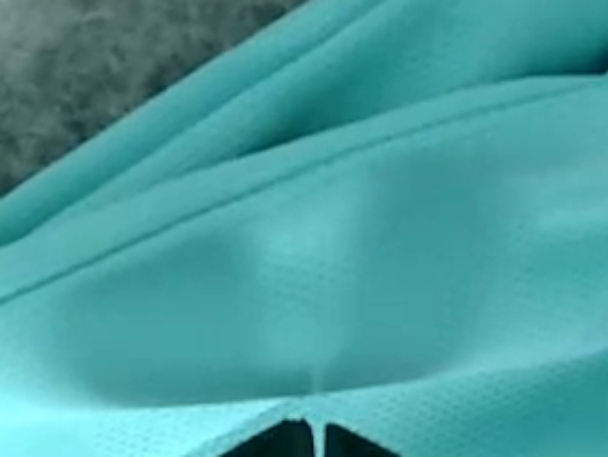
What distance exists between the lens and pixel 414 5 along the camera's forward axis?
0.362 ft

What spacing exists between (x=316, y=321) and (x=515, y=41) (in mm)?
43

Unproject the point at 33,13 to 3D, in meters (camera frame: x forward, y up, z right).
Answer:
(0.117, 0.025, -0.032)

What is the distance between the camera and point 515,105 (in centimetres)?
11.1

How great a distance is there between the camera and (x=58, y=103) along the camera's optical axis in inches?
4.84

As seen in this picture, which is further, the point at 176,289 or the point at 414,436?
the point at 414,436

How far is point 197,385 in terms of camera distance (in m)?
0.128

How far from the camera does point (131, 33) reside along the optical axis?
11.9 cm

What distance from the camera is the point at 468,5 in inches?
4.32

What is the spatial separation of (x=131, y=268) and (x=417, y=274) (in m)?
0.036

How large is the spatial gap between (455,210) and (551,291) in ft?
0.062

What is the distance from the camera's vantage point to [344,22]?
0.113m

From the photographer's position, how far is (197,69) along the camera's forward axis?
0.392 ft

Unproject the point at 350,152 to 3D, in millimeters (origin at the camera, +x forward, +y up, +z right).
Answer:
(113, 9, 6)

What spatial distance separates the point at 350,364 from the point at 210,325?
2.0 centimetres

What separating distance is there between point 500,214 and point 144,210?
0.142 feet

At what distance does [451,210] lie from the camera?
0.387 ft

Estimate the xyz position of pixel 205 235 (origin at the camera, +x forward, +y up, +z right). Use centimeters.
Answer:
(11.6, -0.1, -1.2)

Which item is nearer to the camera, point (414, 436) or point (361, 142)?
point (361, 142)

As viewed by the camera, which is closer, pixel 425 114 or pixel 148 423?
pixel 425 114

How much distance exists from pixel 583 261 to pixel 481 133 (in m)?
0.024
